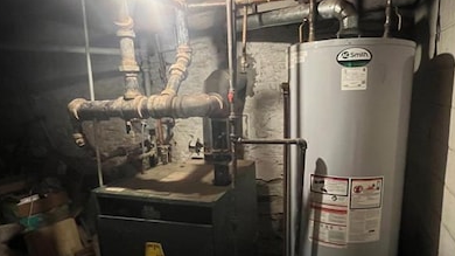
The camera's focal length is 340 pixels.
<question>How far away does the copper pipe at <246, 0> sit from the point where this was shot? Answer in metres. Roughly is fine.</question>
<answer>2.0 m</answer>
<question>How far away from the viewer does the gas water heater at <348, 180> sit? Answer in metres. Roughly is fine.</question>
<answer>1.5 m</answer>
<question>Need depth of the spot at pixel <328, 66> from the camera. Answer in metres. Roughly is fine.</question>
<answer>1.4 m</answer>
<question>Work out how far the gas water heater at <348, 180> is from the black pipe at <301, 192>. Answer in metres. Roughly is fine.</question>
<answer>0.2 m</answer>
